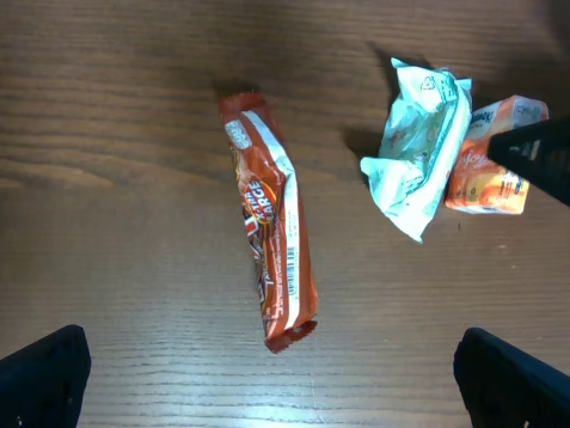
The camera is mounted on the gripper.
In this picture, the small orange packet @ (488, 189) is left of the gripper or right?
Right.

Would moving the gripper 67 millimeters in its pointing direction leave it still before the small orange packet @ (488, 189)?
Yes.

How far forward, along the gripper's axis, is the brown snack bar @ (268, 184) from the tips of the jaws?
About 167 millimeters.

